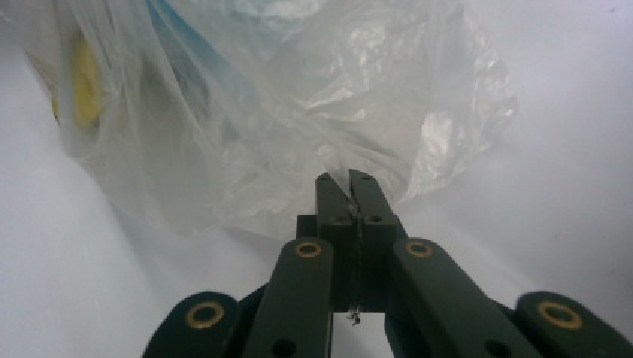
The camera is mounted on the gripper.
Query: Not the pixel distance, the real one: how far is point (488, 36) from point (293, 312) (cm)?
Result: 19.8
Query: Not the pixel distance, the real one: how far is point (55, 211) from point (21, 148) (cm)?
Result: 5.6
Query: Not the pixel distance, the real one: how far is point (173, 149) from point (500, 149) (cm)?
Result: 14.9
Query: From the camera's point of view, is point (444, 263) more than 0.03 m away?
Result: yes
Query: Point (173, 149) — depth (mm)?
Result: 151
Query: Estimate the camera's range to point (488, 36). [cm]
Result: 18.6
